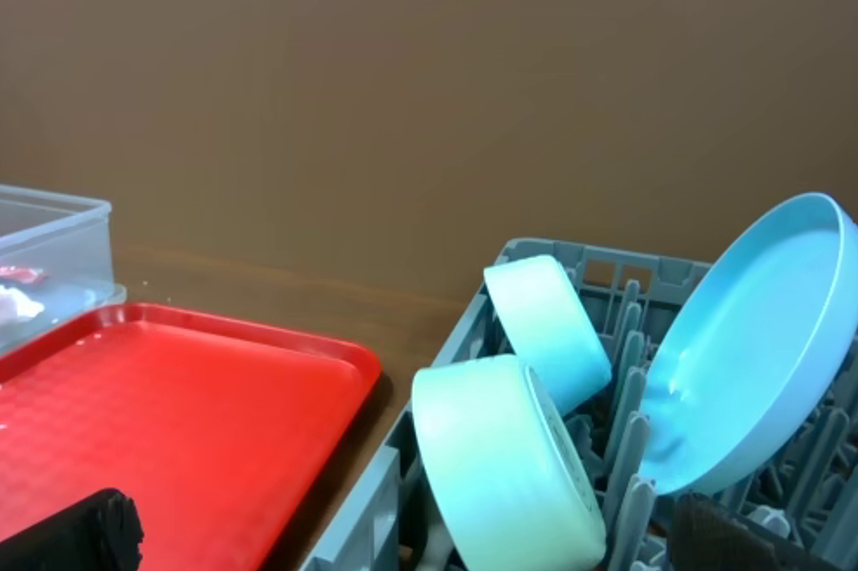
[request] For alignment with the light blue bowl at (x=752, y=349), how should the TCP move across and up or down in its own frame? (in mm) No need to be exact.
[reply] right 211; down 90
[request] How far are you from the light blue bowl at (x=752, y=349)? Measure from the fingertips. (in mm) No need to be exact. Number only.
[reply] 325
